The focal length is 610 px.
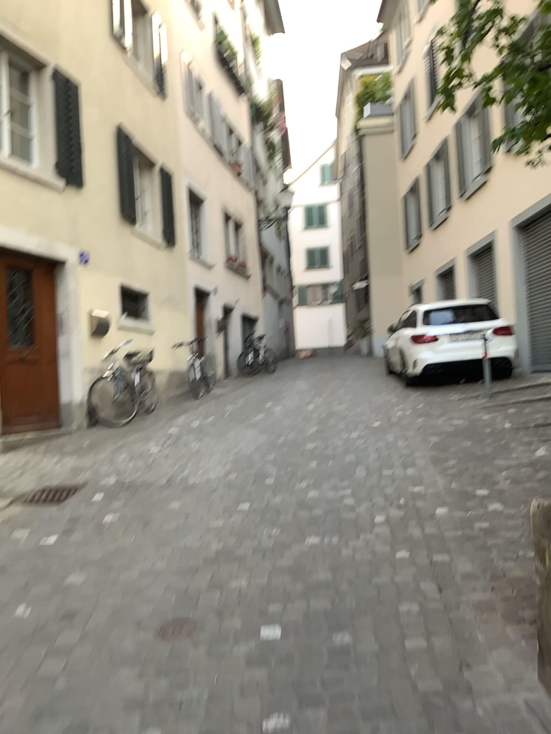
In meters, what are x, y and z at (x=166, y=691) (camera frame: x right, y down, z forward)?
(-0.40, 1.18, 2.23)

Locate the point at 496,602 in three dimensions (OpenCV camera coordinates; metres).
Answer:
(0.95, 1.02, 2.64)

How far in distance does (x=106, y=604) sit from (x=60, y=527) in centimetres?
128

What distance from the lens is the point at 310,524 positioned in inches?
150

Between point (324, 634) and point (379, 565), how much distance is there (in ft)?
2.29

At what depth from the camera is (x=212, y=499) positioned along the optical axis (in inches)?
177

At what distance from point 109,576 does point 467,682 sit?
76.3 inches

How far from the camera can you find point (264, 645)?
247 cm

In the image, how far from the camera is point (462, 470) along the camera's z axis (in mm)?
4629

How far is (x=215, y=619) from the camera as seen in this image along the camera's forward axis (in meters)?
2.72

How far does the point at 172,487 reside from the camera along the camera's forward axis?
4855mm

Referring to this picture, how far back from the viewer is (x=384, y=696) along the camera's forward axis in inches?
82.0

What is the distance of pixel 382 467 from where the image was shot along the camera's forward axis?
495 cm

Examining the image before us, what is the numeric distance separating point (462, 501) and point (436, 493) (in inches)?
9.6

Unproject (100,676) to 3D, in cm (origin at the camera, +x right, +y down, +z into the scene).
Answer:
(-68, 120, 236)

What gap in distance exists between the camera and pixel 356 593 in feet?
9.32
